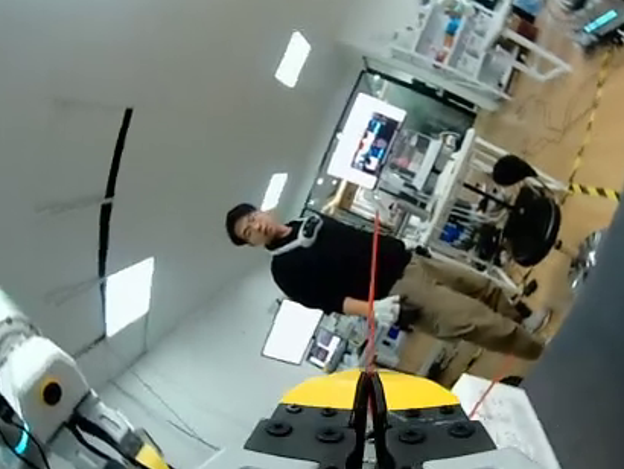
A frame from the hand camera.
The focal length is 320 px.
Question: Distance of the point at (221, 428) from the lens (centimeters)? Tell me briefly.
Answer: The z-distance from the camera to the point at (221, 428) is 247.5 cm.

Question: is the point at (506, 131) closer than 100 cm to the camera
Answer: No

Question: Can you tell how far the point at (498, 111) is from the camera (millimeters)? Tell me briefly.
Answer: The point at (498, 111) is at a depth of 3657 mm.

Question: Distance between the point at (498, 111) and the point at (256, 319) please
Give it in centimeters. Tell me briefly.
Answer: The 3D distance between the point at (498, 111) and the point at (256, 319) comes to 443.6 cm.

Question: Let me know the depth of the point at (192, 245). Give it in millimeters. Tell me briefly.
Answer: The distance from the camera to the point at (192, 245) is 3261 mm.

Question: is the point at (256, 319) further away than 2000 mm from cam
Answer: Yes

